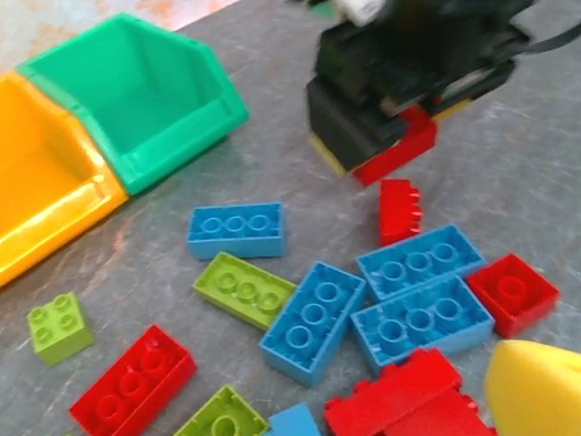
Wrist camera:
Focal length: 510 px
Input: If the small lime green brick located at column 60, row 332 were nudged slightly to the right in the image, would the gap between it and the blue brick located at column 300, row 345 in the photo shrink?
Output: yes
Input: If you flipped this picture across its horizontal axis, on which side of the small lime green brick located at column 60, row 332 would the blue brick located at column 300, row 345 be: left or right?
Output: right
